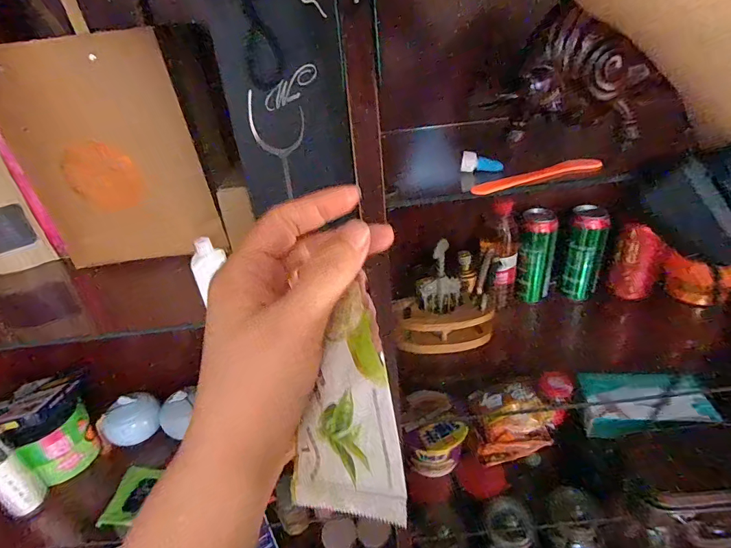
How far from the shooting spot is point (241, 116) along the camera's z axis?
1.279 feet

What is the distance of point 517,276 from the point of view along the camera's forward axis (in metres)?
0.689

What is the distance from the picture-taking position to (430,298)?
0.636m

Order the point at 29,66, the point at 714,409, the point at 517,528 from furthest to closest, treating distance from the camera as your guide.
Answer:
the point at 517,528, the point at 714,409, the point at 29,66

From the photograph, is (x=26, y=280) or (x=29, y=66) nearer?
(x=29, y=66)

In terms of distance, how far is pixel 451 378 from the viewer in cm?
79.3

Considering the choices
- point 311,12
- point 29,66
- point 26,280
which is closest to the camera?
point 311,12

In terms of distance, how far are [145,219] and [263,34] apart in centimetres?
33.1

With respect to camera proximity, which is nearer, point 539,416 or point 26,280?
point 26,280

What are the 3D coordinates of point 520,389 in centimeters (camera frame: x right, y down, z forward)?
(30.2, 22.5, 78.5)

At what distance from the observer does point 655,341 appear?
0.751 meters

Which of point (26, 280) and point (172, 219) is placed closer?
point (172, 219)

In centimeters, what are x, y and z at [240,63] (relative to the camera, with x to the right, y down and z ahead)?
(-11.4, -19.2, 36.9)

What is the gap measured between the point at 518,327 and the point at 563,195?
26.1cm

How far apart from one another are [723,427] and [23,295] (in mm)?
1216

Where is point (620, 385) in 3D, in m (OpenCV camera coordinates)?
(0.510, 0.224, 0.807)

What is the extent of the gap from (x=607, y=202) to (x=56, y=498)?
3.631 feet

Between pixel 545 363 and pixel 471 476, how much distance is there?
1.069 feet

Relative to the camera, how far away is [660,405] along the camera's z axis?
30.19 inches

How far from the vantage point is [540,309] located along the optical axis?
29.48 inches

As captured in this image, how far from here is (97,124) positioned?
0.495 m

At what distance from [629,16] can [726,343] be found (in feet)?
2.389

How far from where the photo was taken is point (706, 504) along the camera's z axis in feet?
2.401
